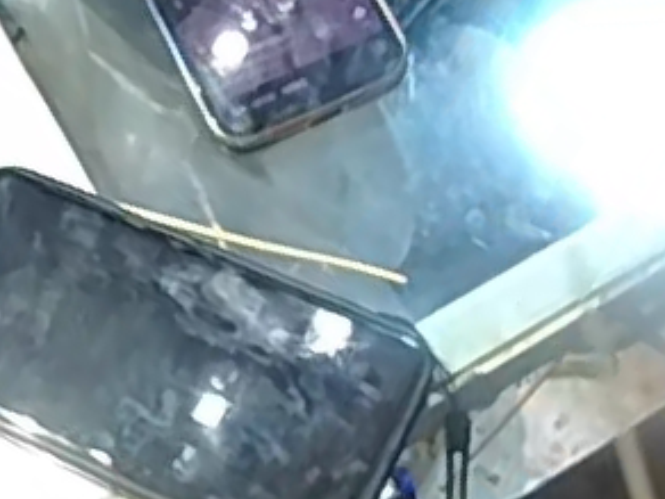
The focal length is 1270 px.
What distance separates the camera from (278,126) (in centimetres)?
41.7

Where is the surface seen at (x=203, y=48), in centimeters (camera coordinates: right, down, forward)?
(-4.3, -6.7, 42.3)

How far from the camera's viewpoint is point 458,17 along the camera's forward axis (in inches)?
20.57

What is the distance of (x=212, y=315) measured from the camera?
0.383 m

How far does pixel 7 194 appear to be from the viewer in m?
0.406

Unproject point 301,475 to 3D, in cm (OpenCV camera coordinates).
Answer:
(-0.8, 6.2, 35.9)

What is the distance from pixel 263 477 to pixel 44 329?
0.082 metres

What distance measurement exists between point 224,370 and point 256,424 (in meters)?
0.019

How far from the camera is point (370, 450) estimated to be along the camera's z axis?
360 millimetres

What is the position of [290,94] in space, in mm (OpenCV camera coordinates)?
(-14, -51, 418)

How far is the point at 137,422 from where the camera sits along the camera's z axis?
1.212ft

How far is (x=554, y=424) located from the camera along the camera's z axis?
0.547 metres

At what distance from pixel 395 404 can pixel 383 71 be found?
119mm

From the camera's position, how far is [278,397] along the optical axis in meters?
0.368

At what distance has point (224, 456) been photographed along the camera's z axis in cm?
36.2

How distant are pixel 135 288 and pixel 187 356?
0.029 metres

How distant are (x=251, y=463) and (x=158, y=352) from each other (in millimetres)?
45

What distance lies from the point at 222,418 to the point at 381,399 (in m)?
0.046
